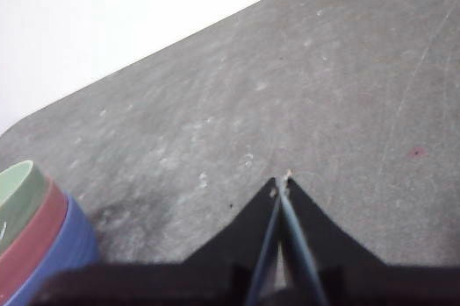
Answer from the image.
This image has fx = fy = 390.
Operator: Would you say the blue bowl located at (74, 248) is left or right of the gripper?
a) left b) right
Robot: a
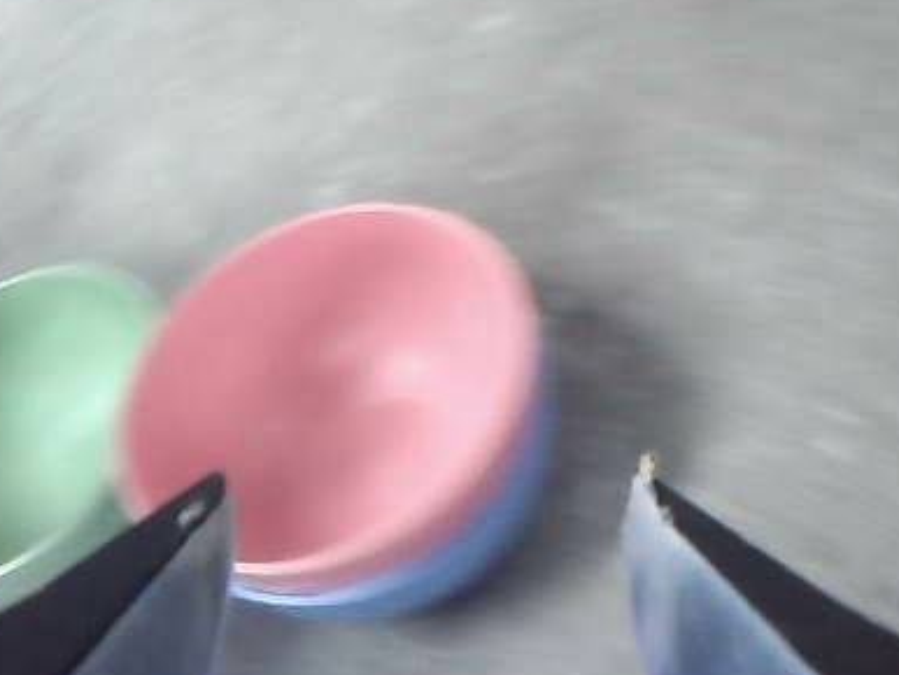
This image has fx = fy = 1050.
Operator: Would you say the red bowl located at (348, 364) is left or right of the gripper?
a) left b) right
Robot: a
